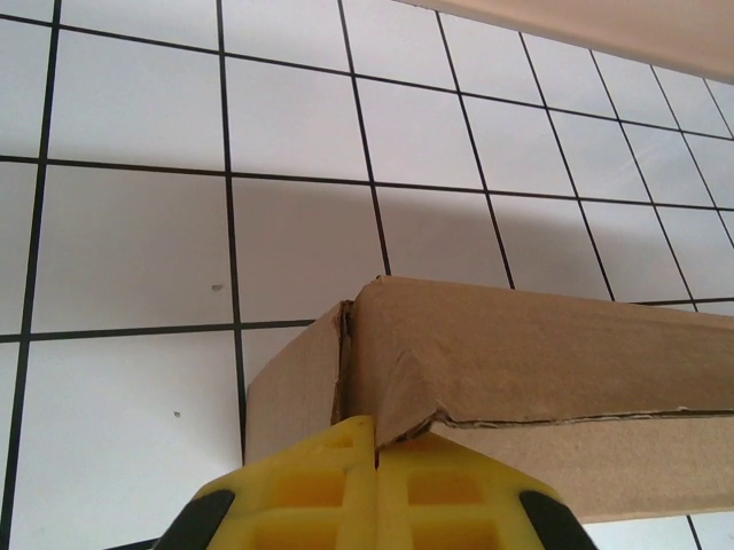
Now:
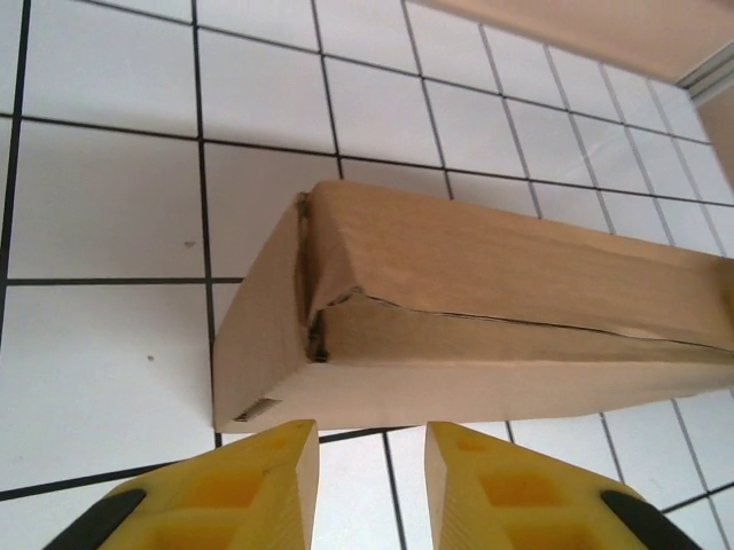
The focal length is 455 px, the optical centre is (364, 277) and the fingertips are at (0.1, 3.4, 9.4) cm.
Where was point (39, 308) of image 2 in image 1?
[64, 364]
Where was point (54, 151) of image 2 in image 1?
[78, 195]
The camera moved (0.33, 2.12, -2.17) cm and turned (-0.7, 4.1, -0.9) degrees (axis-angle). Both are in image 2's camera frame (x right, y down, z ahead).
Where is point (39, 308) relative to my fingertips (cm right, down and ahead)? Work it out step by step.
In image 1: (64, 364)
Lens distortion: small
Corrected for the turn = (64, 364) rotated by (0.7, -4.1, 0.9) degrees = (14, 357)
Parallax in y = 357 − 308 = 49 px
Pixels from centre = 357 − 277 = 80 px
Depth = (focal length × move down − pixels from centre × move ahead) ÷ parallax = (455 × 2.12 − 80 × (-2.17)) ÷ 49 = (964.6 − (-173.6)) ÷ 49 = 1138.2 ÷ 49 = 23.2 cm
Right of the camera ≈ -16.8 cm
Down from the camera ≈ 1.6 cm
From the fingertips = (right, down, depth) − fingertips = (-16.8, 1.6, 23.2) − (0.1, 3.4, 9.4) = (-16.9, -1.8, 13.8) cm
Would the fingertips close on that exact spot? no
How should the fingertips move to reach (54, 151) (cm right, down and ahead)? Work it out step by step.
In image 1: (78, 195)
Lens distortion: small
Corrected for the turn = (78, 195) rotated by (0.7, -4.1, 0.9) degrees = (31, 180)
Parallax in y = 180 − 151 = 29 px
Pixels from centre = 180 − 277 = -97 px
Depth = (focal length × move down − pixels from centre × move ahead) ÷ parallax = (455 × 2.12 − (-97) × (-2.17)) ÷ 29 = (964.6 − 210.49) ÷ 29 = 754.11 ÷ 29 = 26.0 cm
Right of the camera ≈ -18.0 cm
Down from the camera ≈ -7.3 cm
From the fingertips = (right, down, depth) − fingertips = (-18.0, -7.3, 26.0) − (0.1, 3.4, 9.4) = (-18.1, -10.7, 16.6) cm
Would the fingertips close on that exact spot? no
